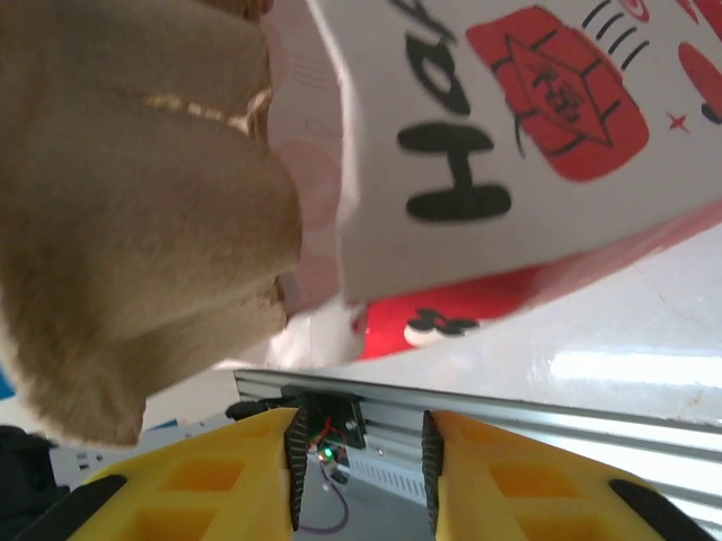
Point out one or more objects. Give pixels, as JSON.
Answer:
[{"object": "printed bag wall", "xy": [508, 169]}]

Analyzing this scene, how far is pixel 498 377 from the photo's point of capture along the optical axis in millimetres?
371

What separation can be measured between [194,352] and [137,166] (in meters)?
0.050

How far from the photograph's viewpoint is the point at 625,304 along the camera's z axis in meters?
0.279

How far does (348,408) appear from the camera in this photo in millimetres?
552

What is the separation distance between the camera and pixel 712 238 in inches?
9.31

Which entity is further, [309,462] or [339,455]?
[309,462]

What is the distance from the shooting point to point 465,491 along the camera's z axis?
0.062 metres

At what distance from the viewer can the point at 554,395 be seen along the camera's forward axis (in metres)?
0.332

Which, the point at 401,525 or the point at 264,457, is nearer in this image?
the point at 264,457

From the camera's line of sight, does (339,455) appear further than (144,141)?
Yes

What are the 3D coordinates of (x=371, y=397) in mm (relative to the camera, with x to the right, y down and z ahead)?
(15, 151, 527)

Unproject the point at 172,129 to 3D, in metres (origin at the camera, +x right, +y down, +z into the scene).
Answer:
(-0.033, -0.025, 0.079)

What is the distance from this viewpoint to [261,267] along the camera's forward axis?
0.082 metres

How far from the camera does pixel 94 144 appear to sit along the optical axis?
69mm

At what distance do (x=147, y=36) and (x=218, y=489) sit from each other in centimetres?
8.0

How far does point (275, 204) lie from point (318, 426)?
0.561m

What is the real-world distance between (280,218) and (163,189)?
2.0 cm
